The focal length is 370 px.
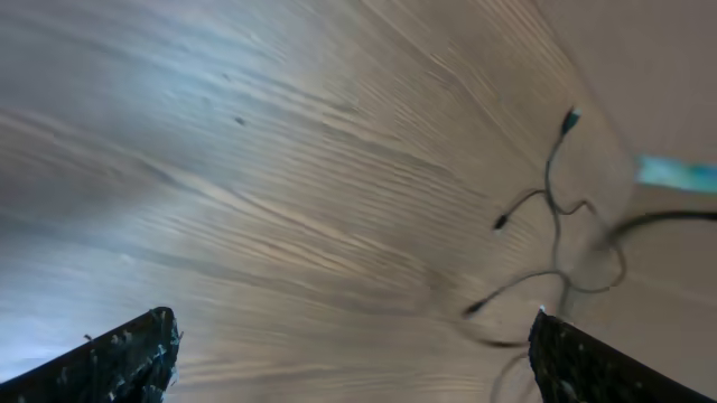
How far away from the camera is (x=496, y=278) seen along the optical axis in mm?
603

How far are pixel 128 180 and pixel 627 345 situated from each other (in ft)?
3.065

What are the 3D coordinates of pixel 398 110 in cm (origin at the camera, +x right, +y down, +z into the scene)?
(4.3, -10.2, 40.6)

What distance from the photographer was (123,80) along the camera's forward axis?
10.35 inches

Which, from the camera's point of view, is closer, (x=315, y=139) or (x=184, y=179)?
(x=184, y=179)

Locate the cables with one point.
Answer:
(557, 242)

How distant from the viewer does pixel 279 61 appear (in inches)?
12.66

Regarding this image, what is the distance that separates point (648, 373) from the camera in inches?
2.53

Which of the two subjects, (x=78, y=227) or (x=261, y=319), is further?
(x=261, y=319)

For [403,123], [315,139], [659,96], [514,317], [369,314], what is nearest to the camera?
[315,139]

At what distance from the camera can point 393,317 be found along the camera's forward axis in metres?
0.488

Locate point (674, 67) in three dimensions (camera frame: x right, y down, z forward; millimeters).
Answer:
(429, -183, 491)

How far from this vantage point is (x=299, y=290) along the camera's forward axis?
393 millimetres

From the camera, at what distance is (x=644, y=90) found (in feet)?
1.840

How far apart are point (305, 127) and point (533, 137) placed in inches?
15.26

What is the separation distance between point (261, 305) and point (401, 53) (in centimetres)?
30.3

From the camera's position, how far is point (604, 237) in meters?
0.808

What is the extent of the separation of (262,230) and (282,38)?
0.577 feet
